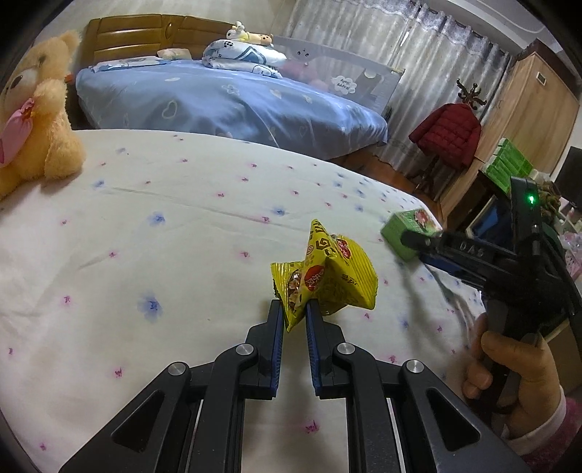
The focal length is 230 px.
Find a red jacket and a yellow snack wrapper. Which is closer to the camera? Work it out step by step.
Red jacket: pixel (449, 133), depth: about 153.0 cm
Yellow snack wrapper: pixel (336, 273), depth: about 11.3 cm
Compare the depths: 11.3 < 153.0
Closer to the camera: yellow snack wrapper
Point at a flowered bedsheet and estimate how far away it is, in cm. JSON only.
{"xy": [136, 265], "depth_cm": 13.0}
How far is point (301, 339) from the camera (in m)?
0.136
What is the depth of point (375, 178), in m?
1.819
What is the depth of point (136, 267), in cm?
12.9
